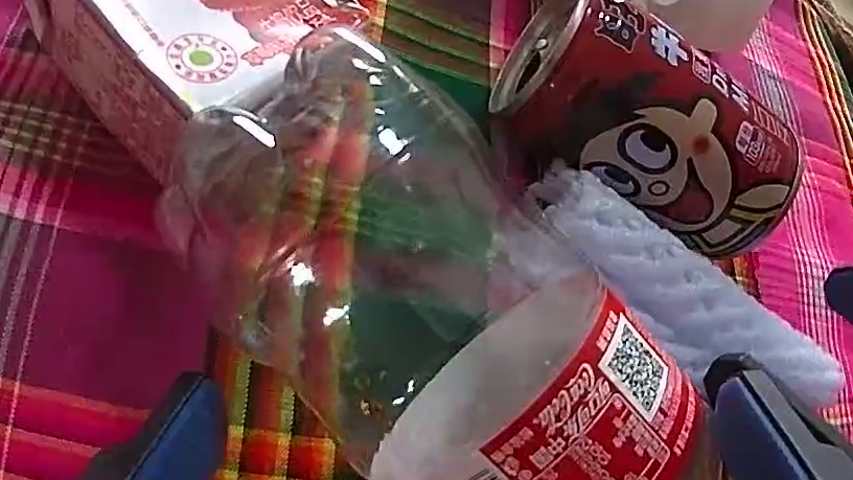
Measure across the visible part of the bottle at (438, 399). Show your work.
True span ≈ 5.3 cm
Endpoints: (356, 470), (592, 269)
Apparent span = √((592 - 356)² + (470 - 269)²) = 310 px
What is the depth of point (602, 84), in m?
0.155
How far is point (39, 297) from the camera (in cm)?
11.1
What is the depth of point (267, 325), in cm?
9.9
